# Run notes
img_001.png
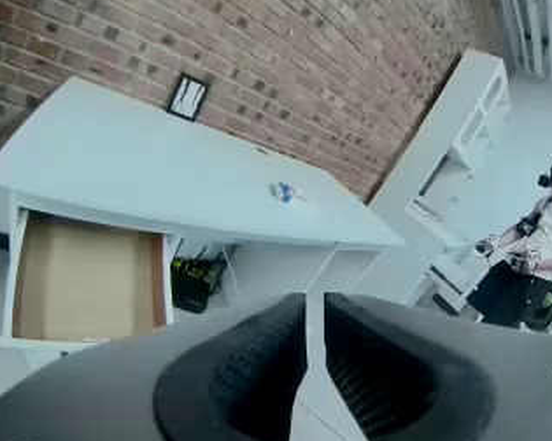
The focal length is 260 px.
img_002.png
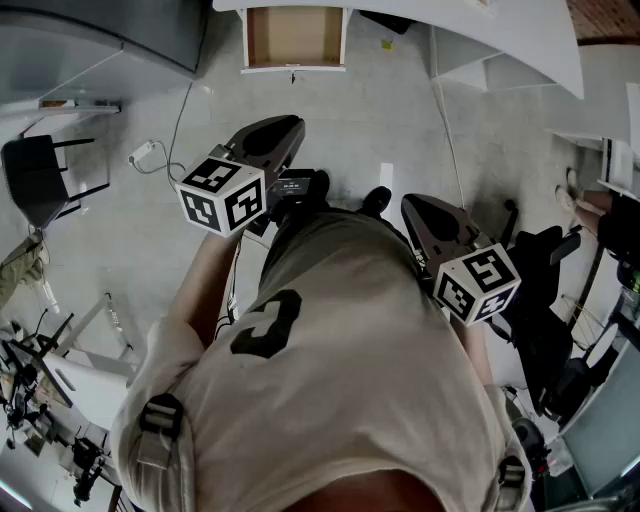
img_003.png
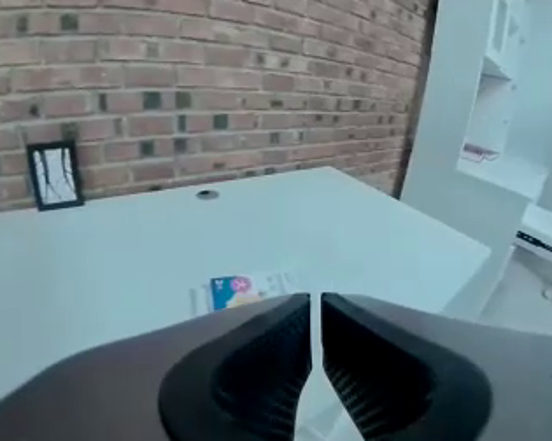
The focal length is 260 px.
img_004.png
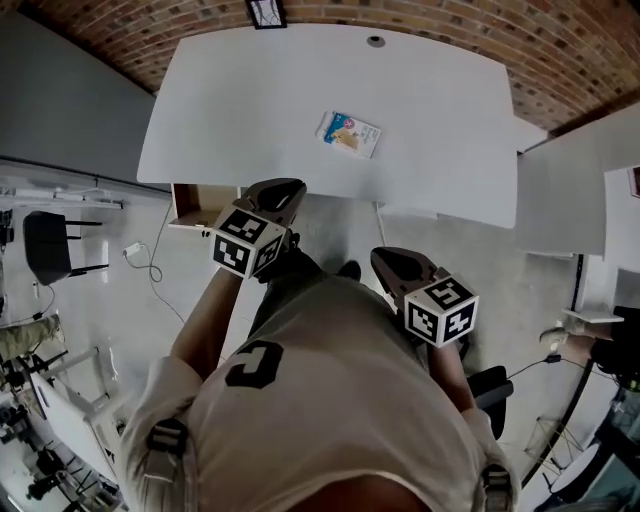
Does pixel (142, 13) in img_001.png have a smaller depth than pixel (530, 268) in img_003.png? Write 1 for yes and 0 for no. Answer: 1
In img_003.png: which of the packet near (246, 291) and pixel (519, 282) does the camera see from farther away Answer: Pixel (519, 282).
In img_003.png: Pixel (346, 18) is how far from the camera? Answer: 0.700 metres.
